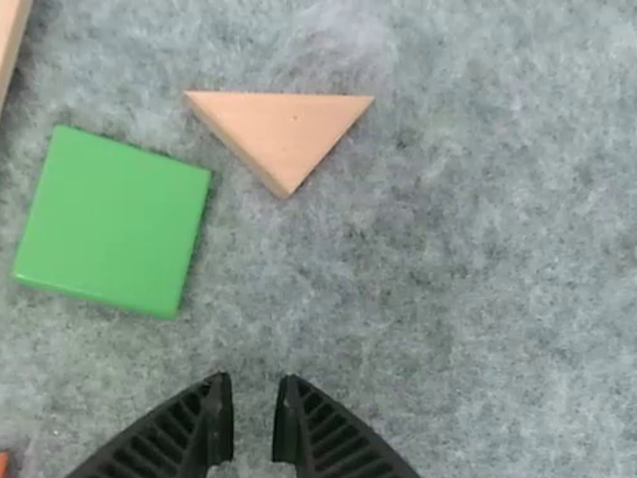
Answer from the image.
If the green square were turned to face toward the tan triangle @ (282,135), which way would it face in the image, left or right? Right.
Scanning the picture right to left like Arabic text, which would you reach first, the green square or the tan triangle? The tan triangle.
